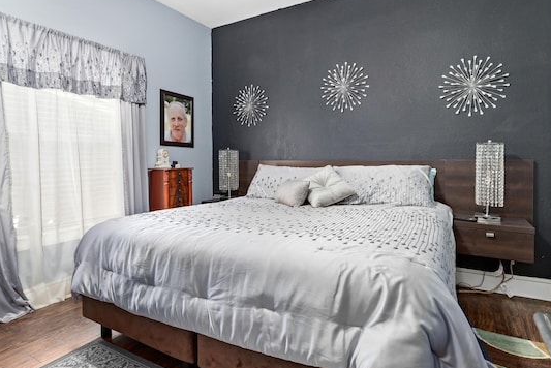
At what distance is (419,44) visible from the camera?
3.04m

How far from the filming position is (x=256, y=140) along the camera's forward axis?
13.4 feet

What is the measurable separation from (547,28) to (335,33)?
188cm

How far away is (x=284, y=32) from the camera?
3.81m

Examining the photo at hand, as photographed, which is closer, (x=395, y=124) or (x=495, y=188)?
(x=495, y=188)

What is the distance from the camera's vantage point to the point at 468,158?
2854 millimetres

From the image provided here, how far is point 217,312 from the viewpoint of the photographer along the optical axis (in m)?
1.43

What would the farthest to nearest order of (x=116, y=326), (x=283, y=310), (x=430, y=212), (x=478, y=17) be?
1. (x=478, y=17)
2. (x=430, y=212)
3. (x=116, y=326)
4. (x=283, y=310)

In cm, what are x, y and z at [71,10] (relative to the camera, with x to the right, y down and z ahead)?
(-180, -153, 275)

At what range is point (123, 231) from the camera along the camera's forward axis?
1.86 meters

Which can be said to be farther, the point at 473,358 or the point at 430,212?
the point at 430,212

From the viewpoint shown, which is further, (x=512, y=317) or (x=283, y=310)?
(x=512, y=317)

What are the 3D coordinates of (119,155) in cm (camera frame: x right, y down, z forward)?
(-158, -29, 319)

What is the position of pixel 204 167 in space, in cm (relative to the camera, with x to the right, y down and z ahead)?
(-98, -22, 433)

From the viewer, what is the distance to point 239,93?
4182 mm

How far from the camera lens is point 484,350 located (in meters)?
1.83

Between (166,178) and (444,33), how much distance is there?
10.3 ft

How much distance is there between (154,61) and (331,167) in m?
2.34

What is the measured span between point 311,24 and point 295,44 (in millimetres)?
294

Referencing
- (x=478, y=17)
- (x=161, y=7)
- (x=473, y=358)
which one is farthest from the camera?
(x=161, y=7)

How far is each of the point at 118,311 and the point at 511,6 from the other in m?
3.80

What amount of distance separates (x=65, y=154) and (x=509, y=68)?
3940mm

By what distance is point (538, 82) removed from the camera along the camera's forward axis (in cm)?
259
